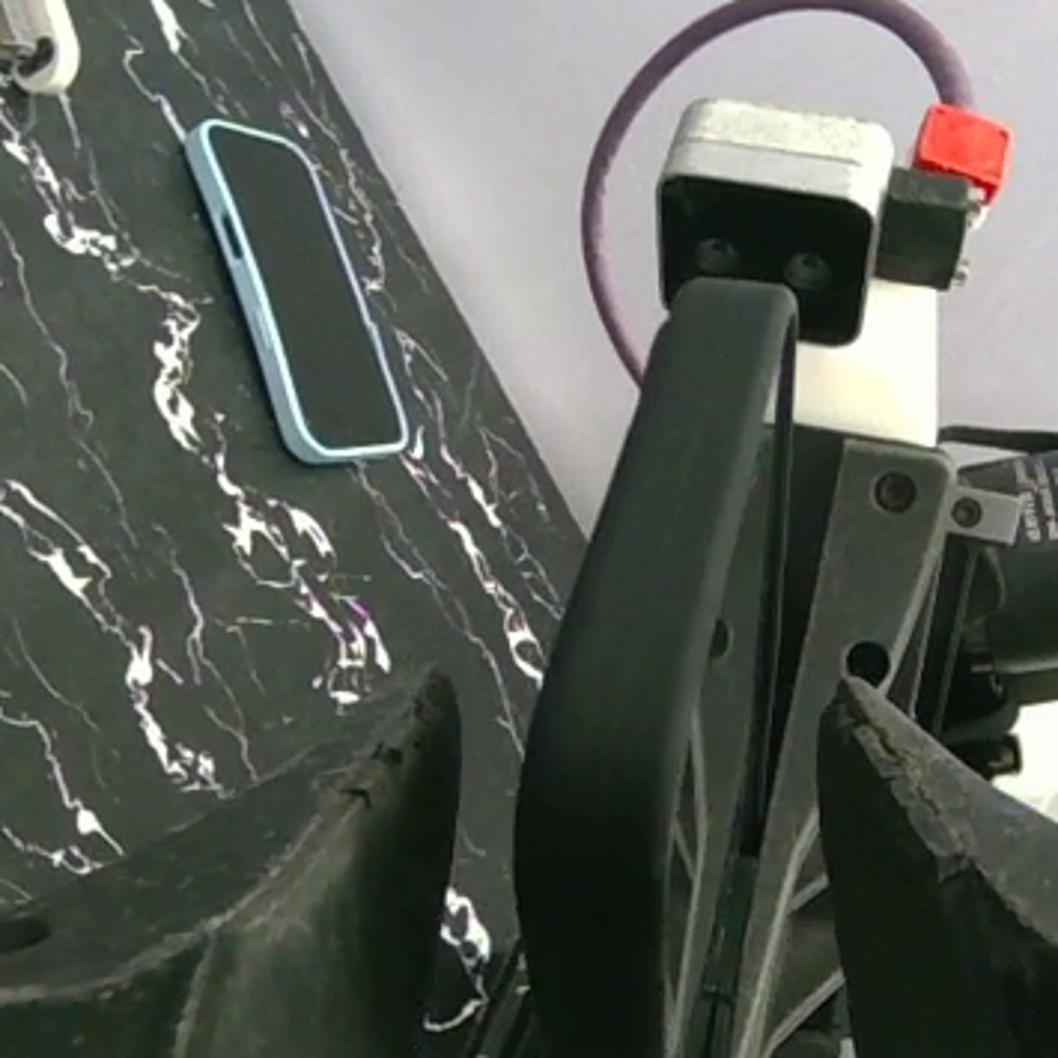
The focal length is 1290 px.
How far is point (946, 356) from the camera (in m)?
0.69
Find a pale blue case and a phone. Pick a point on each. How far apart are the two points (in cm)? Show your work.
Pale blue case: pixel (302, 442), depth ≈ 52.4 cm
Phone: pixel (320, 353), depth ≈ 55.4 cm
Gap across the image ≈ 4.1 cm
Depth gap = 55.4 − 52.4 = 3.0 cm
Total distance = √(gap across the image² + depth gap²) = √(4.1² + 3.0²) = 5.1 cm
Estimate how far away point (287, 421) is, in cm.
52.3
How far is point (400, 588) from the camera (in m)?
0.57
